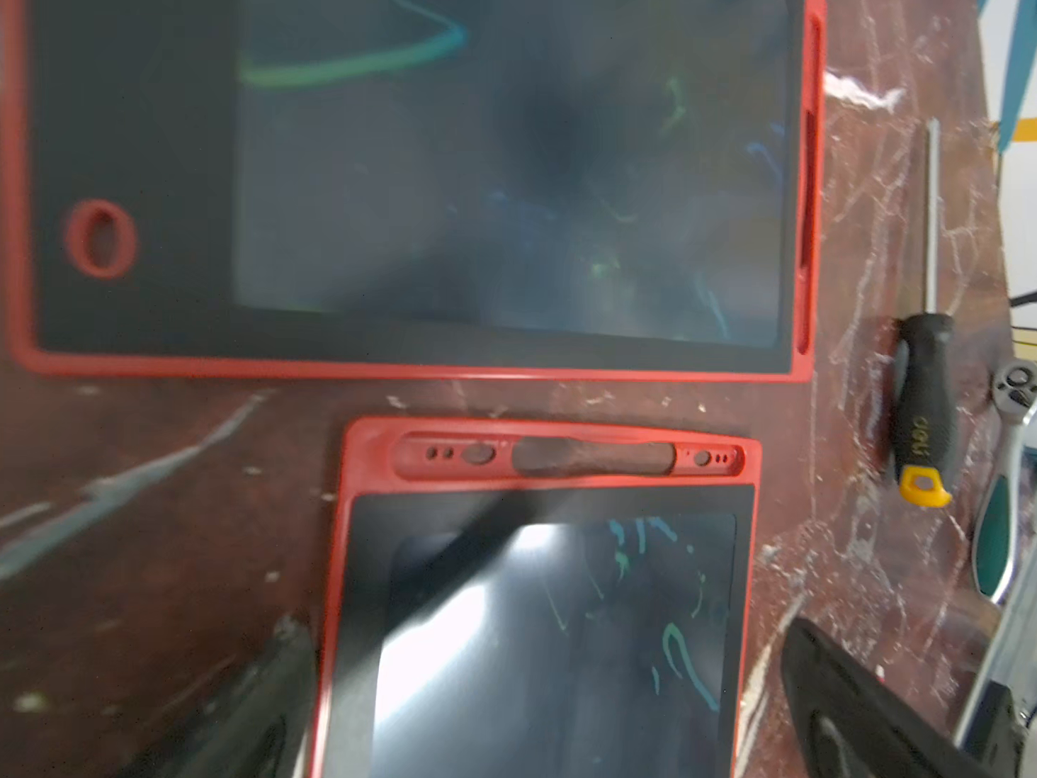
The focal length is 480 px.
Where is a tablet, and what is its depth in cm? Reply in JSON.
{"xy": [417, 161], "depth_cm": 10.4}
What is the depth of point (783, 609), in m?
0.193
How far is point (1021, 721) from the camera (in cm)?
34.6
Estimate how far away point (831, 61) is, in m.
0.202
